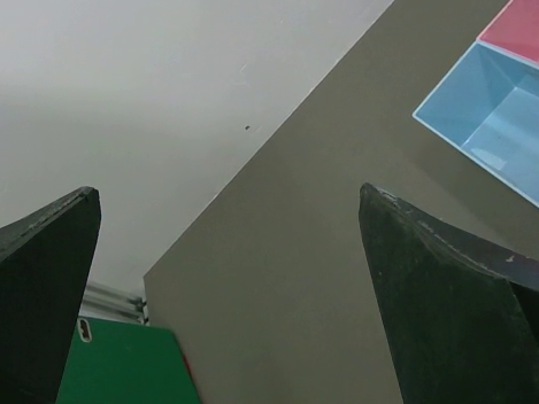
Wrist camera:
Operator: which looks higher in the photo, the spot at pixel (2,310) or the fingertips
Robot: the fingertips
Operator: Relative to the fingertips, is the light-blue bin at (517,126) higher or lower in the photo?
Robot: higher
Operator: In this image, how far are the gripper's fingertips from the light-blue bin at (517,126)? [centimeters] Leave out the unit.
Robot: 31.6
